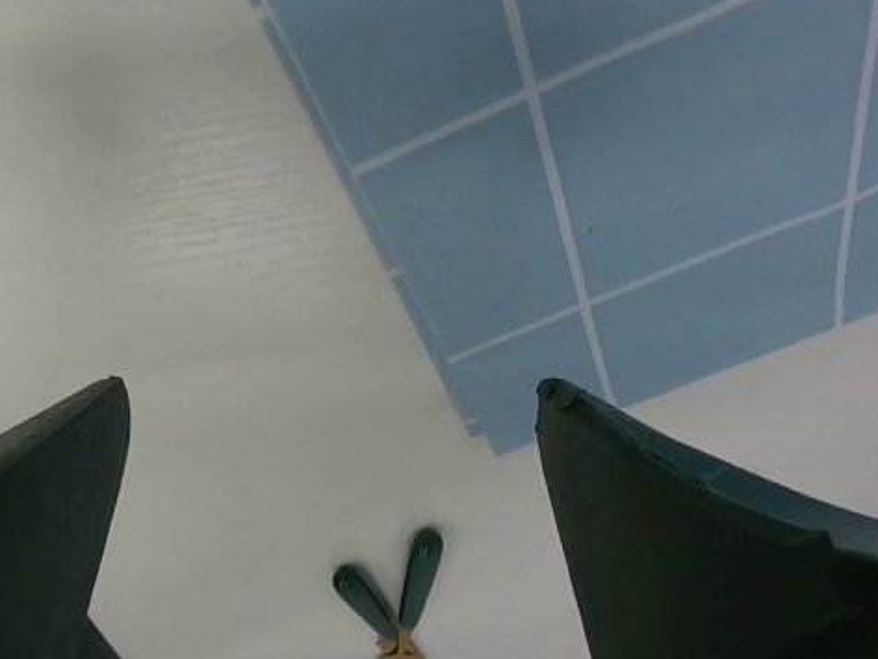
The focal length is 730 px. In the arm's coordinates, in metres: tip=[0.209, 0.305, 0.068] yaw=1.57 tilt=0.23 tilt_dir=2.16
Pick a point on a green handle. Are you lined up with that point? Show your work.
Green handle: at (427, 544)
Where the gripper would land: (292, 233)
Offset right in the image ≈ 0.051 m
Offset up in the image ≈ -0.172 m
Image right, in the arm's axes = (cos(yaw), sin(yaw)) = (cos(1.57), sin(1.57)) = (0.001, 1.000)
Image up, in the arm's axes = (-sin(yaw), cos(yaw)) = (-1.000, 0.001)
Move = offset right × image right + offset up × image up = 0.051 × (0.001, 1.000) + (-0.172) × (-1.000, 0.001) = (0.172, 0.051) m
New position = tip + move = (0.209, 0.305) + (0.172, 0.051) = (0.381, 0.356) m
Distance to move = √(0.172² + 0.051²) = 0.179 m
Lined up (within 0.02 m)? 0.179 ≥ 0.02, so no
